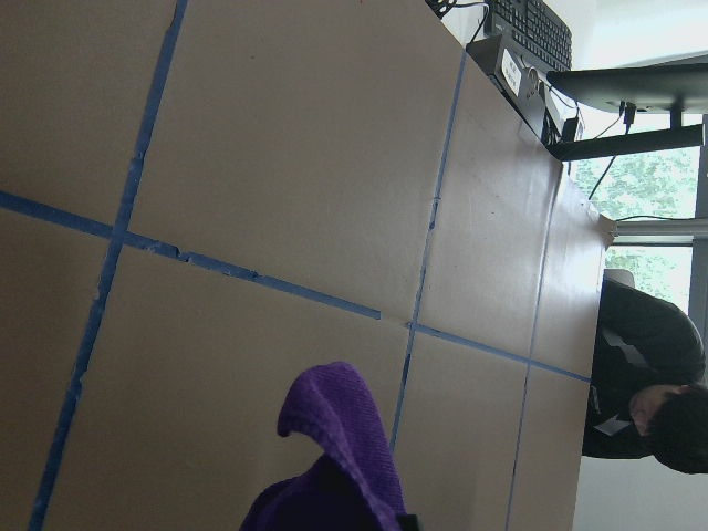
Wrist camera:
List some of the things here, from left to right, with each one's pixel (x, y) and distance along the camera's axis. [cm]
black keyboard: [537, 29]; 111.6 cm
black computer monitor: [675, 90]; 83.4 cm

